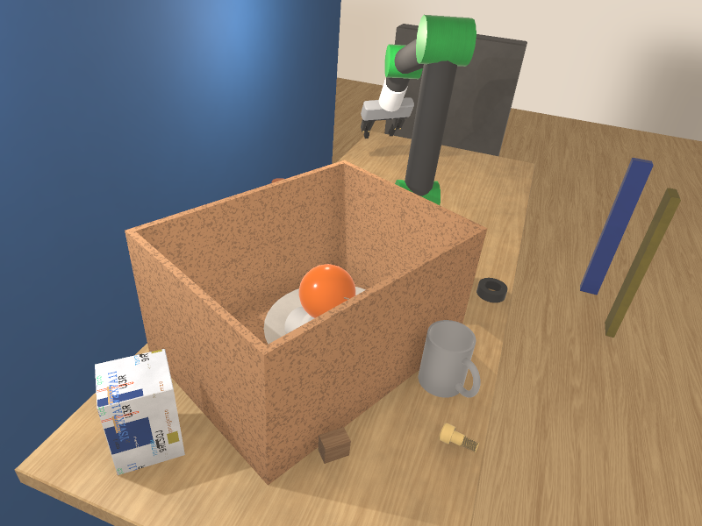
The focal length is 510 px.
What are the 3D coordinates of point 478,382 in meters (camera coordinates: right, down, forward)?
(0.176, 0.165, 0.707)

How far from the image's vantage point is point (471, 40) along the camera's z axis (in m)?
0.769

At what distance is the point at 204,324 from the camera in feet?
1.929

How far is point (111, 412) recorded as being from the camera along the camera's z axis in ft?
1.850

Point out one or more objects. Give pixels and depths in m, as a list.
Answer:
- bolt (456, 437): 0.682 m
- block (333, 444): 0.646 m
- box (139, 410): 0.579 m

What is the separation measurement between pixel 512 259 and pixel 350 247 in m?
0.368

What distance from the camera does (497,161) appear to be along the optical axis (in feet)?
5.067

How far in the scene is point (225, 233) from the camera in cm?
78.3

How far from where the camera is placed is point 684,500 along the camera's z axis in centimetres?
154.4

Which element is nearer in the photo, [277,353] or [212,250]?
[277,353]

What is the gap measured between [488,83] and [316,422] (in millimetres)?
1421

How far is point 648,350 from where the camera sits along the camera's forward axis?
2.097 metres

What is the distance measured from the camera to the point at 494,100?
1.727m

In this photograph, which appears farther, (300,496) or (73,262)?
(73,262)

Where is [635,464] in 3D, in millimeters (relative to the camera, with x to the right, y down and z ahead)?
(908, 642, 1637)

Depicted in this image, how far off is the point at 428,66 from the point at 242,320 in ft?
1.679

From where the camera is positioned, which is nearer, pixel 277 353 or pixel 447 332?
pixel 277 353

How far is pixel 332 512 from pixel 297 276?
1.465ft
